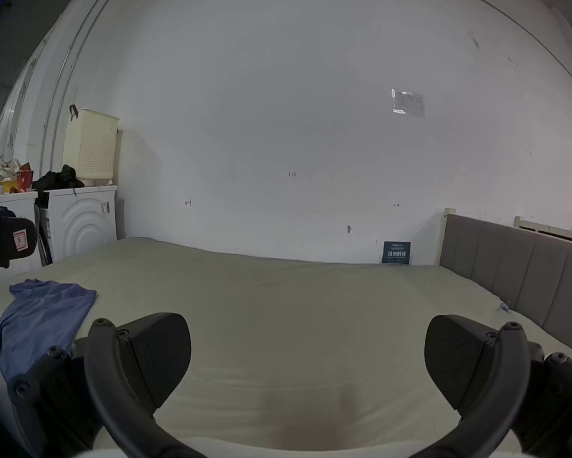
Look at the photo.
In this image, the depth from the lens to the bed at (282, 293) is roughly seven hundred fifty-eight millimetres.
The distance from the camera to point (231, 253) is one thousand two hundred six millimetres.
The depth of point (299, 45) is nine hundred sixty-two millimetres.
